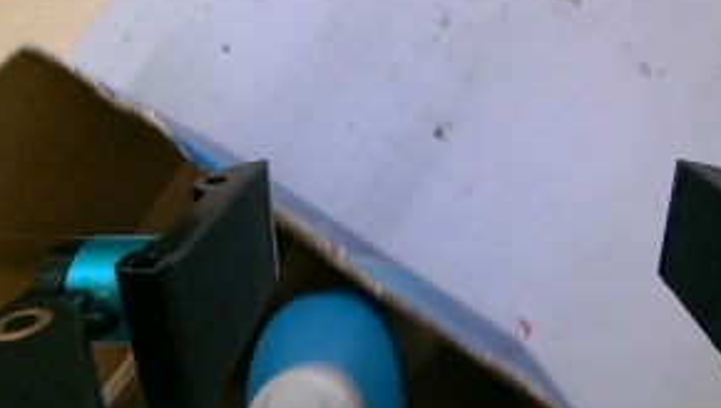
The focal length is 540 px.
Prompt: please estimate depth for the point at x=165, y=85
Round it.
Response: About 38 cm from the camera.

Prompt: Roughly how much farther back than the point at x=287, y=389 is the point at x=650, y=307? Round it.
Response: It's 17 cm farther away.

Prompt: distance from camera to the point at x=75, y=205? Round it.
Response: Its depth is about 30 cm.

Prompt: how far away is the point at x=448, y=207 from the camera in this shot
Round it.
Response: 35 cm from the camera.

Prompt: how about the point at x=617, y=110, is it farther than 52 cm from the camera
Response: nope

